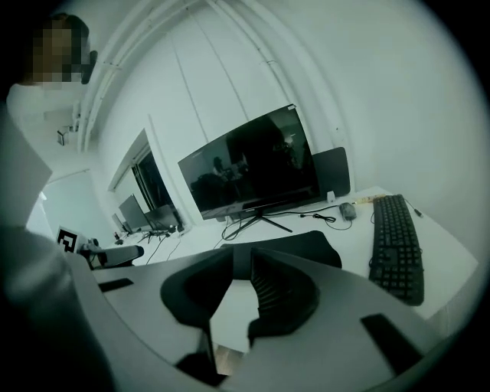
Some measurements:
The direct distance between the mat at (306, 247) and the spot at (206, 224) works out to 72.3 centimetres.
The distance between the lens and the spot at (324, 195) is 51.6 centimetres.
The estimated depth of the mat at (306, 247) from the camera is 34.0 centimetres.
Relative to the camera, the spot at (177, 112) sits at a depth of 71.5 centimetres.
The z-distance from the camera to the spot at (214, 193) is 57.6 centimetres.
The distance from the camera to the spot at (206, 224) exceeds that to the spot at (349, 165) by 40.7 centimetres.
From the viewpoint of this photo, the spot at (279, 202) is 48.5 centimetres away.
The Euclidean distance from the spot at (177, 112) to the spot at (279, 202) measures 96.3 centimetres.
